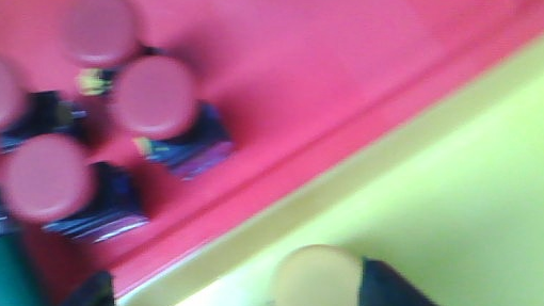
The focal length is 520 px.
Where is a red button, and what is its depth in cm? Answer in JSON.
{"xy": [154, 93], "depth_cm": 22.2}
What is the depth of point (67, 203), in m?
0.21
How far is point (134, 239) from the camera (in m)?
0.28
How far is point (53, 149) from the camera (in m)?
0.22
